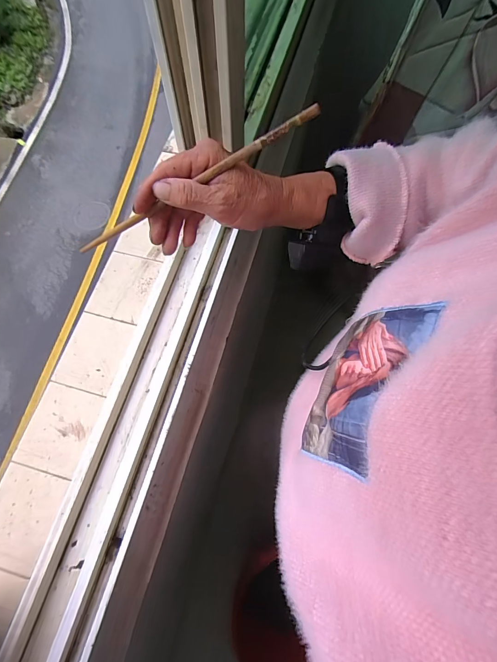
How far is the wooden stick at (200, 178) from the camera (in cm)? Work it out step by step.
Opposite edges: (82, 252), (319, 108)
True size ≈ 22.8 cm
Size in pixels = sqrt((319 - 82)^2 + (252 - 108)^2) = 277 px
Focal length ≈ 330 px
Distance = focal length * true size / size in pixels = 330 * 22.8 / 277 = 27.2 cm
